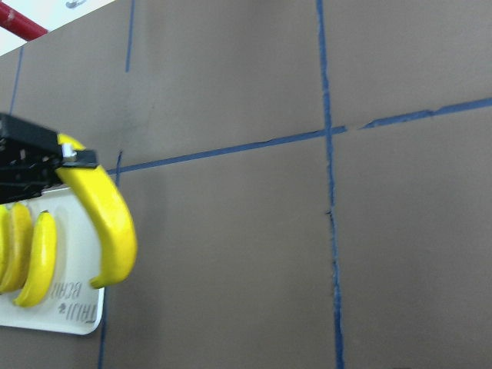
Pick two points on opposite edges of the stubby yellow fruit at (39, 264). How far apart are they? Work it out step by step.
Actual size ≈ 17.0 cm
Edge pixels: (28, 306), (53, 218)
Apparent size = √((53 − 28)² + (306 − 218)²) = 91 px
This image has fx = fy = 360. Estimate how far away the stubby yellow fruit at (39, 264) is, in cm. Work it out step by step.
Distance from the camera = focal length × actual size / apparent size = 360 × 17.0 / 91 = 67.3 cm
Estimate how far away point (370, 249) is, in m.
0.435
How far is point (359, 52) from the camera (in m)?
0.496
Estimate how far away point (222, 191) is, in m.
0.552
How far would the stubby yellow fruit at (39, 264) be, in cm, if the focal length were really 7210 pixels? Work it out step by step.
Distance from the camera = focal length × actual size / apparent size = 7210 × 17.0 / 91 = 1346.9 cm
